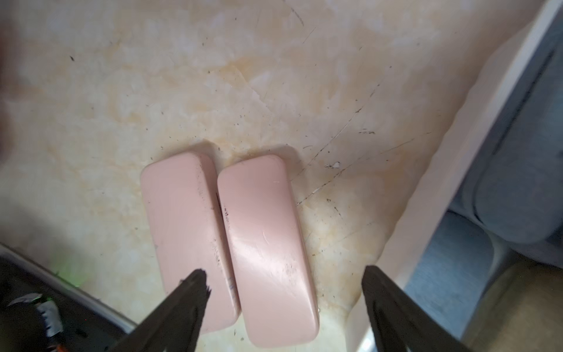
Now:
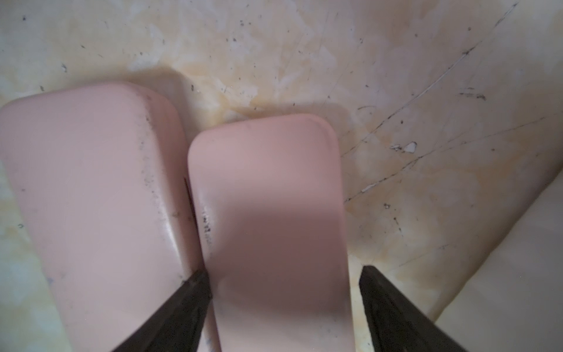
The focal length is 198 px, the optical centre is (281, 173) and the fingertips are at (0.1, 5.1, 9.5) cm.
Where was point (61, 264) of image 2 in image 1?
[163, 237]
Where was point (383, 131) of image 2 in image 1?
[319, 158]
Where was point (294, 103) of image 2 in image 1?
[269, 149]
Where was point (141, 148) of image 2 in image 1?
[197, 178]
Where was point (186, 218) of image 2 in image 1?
[217, 210]
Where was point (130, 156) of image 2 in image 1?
[192, 183]
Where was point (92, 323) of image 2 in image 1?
[174, 270]
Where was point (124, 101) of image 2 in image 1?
[190, 160]
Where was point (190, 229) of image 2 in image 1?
[219, 215]
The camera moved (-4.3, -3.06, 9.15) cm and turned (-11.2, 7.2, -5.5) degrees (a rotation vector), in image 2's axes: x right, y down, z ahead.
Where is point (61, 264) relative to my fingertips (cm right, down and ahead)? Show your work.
Same point in image 1: (163, 237)
Lens distortion: small
Corrected for the turn = (163, 237) rotated by (11.2, -7.2, 5.5) degrees = (128, 187)
Disparity in y = 187 - 264 = -77 px
Pixels from centre = 187 - 173 = 14 px
Depth = (focal length * move down - pixels from centre * move ahead) / disparity = (198 * (-3.06) - 14 * 9.15) / (-77) = (-605.88 - 128.1) / (-77) = -733.98 / (-77) = 9.5 cm
Right of the camera: about -10.7 cm
Down from the camera: about 4.1 cm
Offset = (right, down, depth) - fingertips = (-10.7, 4.1, 9.5) - (0.1, 5.1, 9.5) = (-10.8, -1.0, 0.0) cm
Between the fingers? no
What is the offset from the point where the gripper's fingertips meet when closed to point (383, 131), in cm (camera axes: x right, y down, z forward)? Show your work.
Same point in image 1: (319, 158)
Lens distortion: small
Corrected for the turn = (319, 158) rotated by (11.2, -7.2, 5.5) degrees = (298, 121)
Disparity in x = 298 - 383 = -85 px
Pixels from centre = 298 - 281 = 17 px
Depth = (focal length * move right - pixels from centre * move ahead) / disparity = (198 * (-4.3) - 17 * 9.15) / (-85) = (-851.4 - 155.55) / (-85) = -1006.95 / (-85) = 11.8 cm
Right of the camera = (x - centre x) * depth / focal length = (383 - 281) * 11.8 / 198 = 6.1 cm
Down from the camera = (y - centre y) * depth / focal length = (131 - 173) * 11.8 / 198 = -2.5 cm
Offset = (right, down, depth) - fingertips = (6.1, -2.5, 11.8) - (0.1, 5.1, 9.5) = (6.0, -7.6, 2.3) cm
Between the fingers? no
